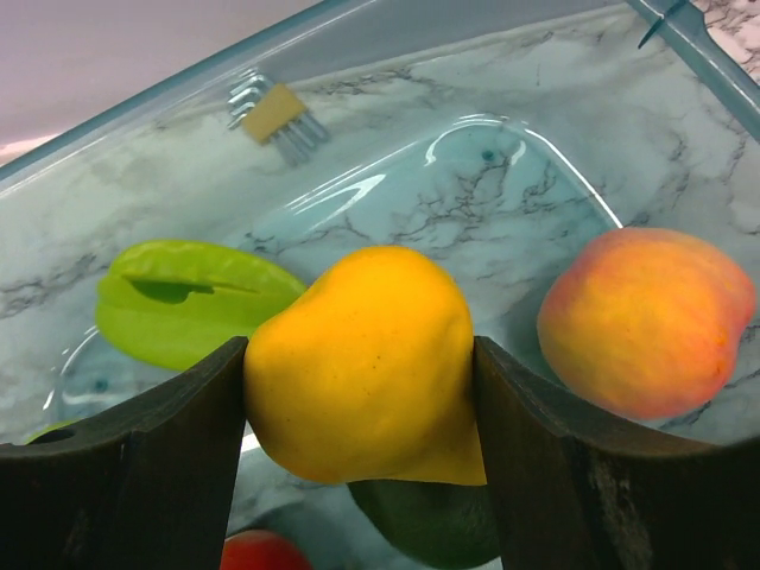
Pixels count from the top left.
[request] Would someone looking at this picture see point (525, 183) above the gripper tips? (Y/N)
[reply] Y.
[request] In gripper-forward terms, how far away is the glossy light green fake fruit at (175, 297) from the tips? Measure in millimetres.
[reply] 40 millimeters.
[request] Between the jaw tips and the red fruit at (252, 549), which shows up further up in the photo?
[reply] The jaw tips.
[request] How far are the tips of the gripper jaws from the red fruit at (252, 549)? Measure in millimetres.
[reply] 87 millimeters.
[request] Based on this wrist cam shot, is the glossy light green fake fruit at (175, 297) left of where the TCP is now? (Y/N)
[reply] Y.
